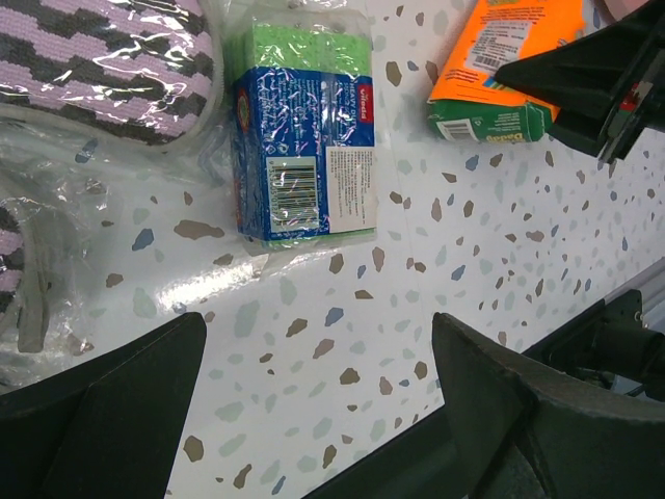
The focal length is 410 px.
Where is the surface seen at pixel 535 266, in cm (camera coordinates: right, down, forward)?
(21.4, 1.5, 43.9)

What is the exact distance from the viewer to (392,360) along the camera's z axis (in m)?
0.36

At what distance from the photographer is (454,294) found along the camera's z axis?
0.38m

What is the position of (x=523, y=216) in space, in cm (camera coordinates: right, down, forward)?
(19.0, -3.7, 41.7)

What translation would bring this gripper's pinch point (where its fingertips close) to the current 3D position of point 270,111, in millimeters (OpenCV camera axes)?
(-27, -98, 61)

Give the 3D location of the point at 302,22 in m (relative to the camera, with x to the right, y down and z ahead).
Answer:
(-0.019, -0.123, 0.215)

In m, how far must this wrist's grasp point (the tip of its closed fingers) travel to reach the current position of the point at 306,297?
0.16

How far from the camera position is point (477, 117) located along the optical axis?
0.975ft

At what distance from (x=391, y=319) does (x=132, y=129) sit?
24.3 cm

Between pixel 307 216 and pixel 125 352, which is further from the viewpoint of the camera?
pixel 307 216

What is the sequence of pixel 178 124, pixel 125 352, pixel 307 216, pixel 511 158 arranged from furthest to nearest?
1. pixel 511 158
2. pixel 307 216
3. pixel 178 124
4. pixel 125 352

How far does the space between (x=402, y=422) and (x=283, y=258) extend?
199mm

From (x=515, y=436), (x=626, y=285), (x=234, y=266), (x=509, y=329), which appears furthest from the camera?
(x=626, y=285)

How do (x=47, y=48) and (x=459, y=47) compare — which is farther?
(x=459, y=47)

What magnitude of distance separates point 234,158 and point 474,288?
0.26 m

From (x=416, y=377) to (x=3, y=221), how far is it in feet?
1.05

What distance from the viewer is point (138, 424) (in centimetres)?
9.7

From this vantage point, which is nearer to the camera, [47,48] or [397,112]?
[47,48]

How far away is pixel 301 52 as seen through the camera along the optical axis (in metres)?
0.21

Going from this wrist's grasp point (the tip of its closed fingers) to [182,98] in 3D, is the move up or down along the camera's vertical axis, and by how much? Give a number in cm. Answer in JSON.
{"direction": "up", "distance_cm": 10.1}

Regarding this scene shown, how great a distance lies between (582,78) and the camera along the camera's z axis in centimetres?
27.0

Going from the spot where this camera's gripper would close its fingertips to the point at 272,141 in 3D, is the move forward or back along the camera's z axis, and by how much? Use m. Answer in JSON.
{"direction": "forward", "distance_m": 0.064}

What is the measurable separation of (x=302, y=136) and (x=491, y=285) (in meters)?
0.27

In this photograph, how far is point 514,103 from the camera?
11.00 inches

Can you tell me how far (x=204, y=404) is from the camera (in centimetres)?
28.0

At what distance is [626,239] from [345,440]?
1.469 feet

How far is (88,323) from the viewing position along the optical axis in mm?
238
